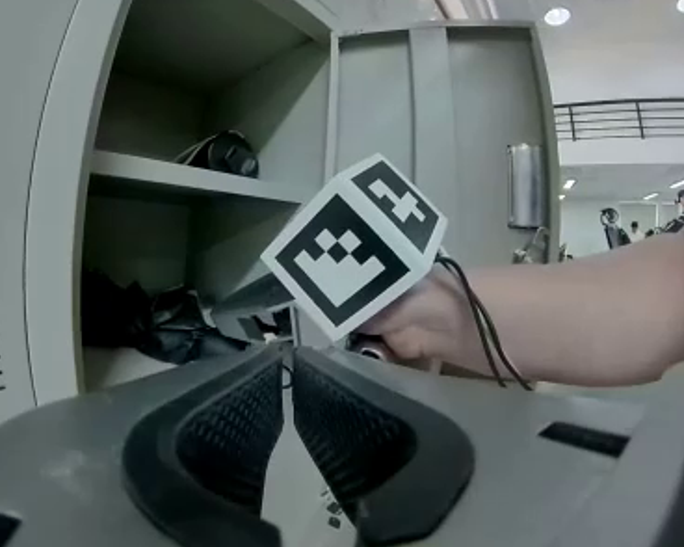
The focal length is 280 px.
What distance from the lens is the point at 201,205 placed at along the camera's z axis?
0.52 m

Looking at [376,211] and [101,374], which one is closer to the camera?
[376,211]

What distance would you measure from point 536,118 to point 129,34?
546 millimetres

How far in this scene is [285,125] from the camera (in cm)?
36.7

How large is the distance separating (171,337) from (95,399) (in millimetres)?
233

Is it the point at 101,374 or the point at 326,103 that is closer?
the point at 101,374

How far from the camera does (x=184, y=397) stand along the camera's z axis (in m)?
0.07

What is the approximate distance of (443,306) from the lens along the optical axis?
0.18 metres

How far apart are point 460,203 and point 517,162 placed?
8.0 centimetres

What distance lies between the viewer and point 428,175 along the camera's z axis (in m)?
0.29

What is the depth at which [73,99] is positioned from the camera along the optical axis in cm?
9.8

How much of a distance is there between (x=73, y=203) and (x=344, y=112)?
0.30 meters

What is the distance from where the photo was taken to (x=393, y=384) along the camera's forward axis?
3.45 inches

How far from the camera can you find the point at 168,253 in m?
0.53

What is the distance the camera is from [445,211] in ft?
0.95

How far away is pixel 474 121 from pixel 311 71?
0.747ft

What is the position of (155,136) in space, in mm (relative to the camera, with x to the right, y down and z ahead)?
(-375, -269, 440)

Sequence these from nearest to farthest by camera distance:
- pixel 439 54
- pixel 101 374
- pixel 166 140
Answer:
pixel 101 374
pixel 439 54
pixel 166 140

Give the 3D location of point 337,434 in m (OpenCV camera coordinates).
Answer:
(0.000, 0.055, 0.093)

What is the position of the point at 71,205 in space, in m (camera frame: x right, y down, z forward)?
(-0.161, -0.033, 0.117)

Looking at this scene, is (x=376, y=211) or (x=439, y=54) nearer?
(x=376, y=211)

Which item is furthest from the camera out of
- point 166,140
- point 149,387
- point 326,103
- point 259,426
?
point 166,140

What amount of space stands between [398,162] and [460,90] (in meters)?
0.11
